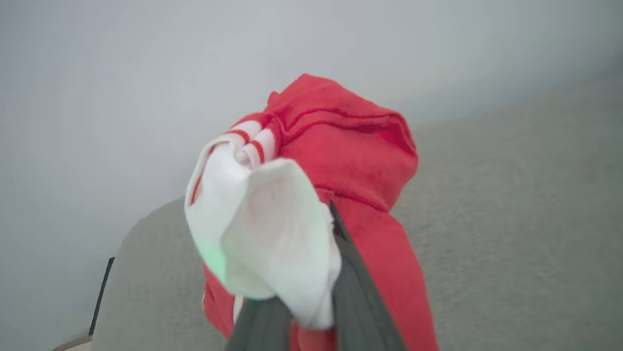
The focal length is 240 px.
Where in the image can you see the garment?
(350, 160)

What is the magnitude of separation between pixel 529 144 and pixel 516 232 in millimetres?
141

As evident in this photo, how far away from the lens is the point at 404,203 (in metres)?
0.27

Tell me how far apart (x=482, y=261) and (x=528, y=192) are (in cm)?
10.6

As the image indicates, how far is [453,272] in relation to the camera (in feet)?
0.70

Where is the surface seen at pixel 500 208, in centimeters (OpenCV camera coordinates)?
(20.1, 4.3, 24.6)

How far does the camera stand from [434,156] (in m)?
0.31

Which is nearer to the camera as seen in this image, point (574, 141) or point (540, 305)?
point (540, 305)

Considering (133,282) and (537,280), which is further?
(133,282)

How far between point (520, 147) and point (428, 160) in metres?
0.12

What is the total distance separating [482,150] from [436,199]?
10.4cm

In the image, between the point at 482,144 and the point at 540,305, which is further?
the point at 482,144

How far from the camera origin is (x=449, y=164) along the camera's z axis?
0.972 ft

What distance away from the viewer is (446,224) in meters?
0.24

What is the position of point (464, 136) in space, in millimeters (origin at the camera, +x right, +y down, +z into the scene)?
(213, -43, 325)

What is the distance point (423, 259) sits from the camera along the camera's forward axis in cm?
22.7

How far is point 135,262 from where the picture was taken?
294 mm

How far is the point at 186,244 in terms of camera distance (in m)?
0.29
